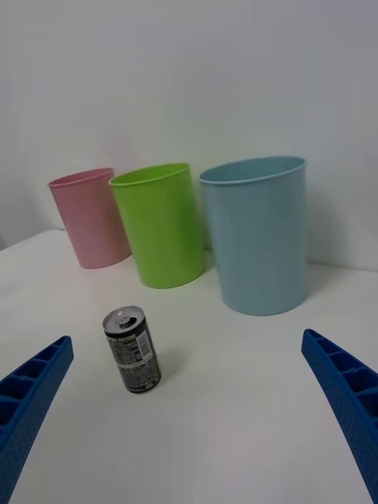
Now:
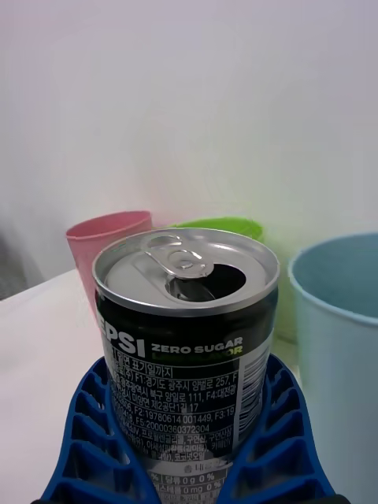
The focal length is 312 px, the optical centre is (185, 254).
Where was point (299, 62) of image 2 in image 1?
[204, 56]
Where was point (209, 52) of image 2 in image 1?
[148, 47]
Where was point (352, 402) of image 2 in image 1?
[229, 234]
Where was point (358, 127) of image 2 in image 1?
[240, 97]
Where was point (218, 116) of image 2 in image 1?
[157, 92]
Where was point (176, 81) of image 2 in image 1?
[126, 66]
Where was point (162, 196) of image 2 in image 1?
[120, 155]
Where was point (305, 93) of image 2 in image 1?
[210, 76]
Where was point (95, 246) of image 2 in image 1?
[74, 190]
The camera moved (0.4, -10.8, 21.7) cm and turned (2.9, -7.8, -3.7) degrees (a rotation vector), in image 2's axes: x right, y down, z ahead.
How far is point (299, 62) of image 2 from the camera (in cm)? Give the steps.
In image 1: (204, 56)
Lens distortion: small
Without the rotation = (204, 56) rotated by (-2.9, 7.8, 3.7) degrees = (258, 77)
Shift in x = 258 - 299 = -41 px
Pixels from centre = 258 - 185 = 73 px
Depth = (focal length × move right - pixels from centre × move ahead) / shift = (312 × 0.4 - 73 × 21.7) / (-41) = (124.8 - 1584.1) / (-41) = -1459.3 / (-41) = 35.6 cm
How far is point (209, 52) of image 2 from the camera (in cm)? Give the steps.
In image 1: (148, 47)
Lens distortion: too large to triangulate
Depth ≈ 42.2 cm
